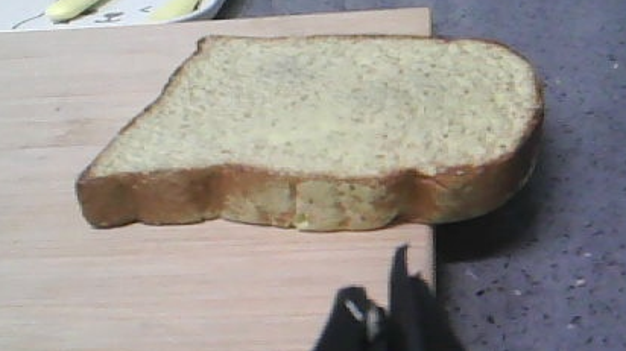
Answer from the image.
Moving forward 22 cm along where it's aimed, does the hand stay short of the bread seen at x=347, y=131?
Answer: No.
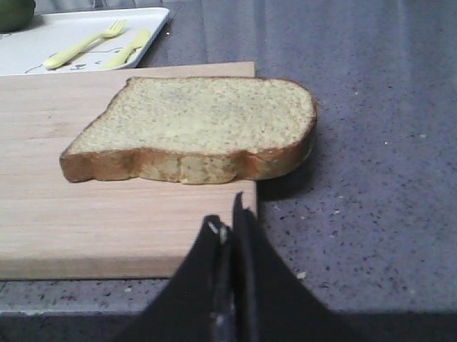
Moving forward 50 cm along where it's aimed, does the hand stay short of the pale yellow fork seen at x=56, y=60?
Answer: No.
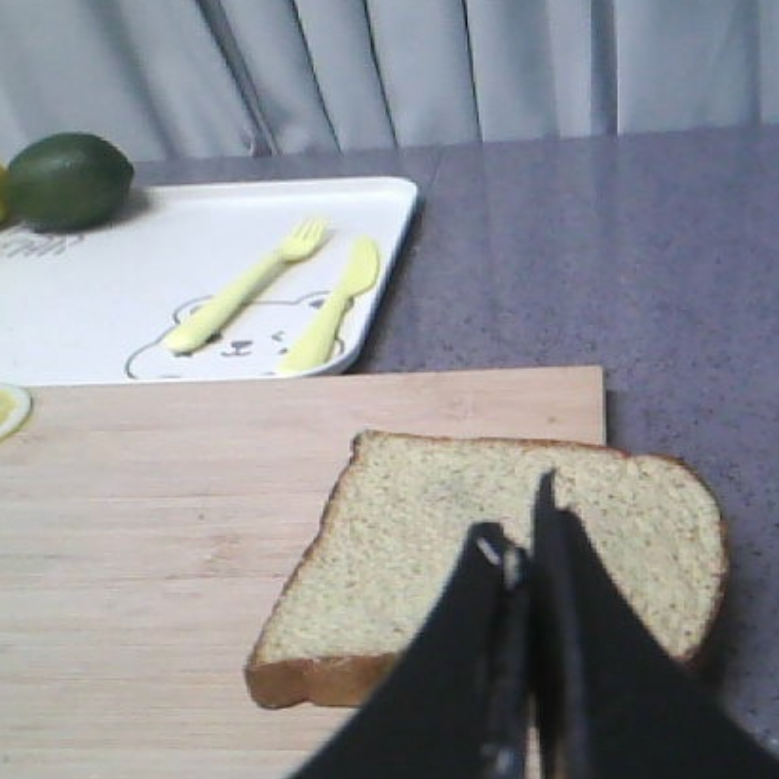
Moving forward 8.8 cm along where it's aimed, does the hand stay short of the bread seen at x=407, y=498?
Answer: Yes.
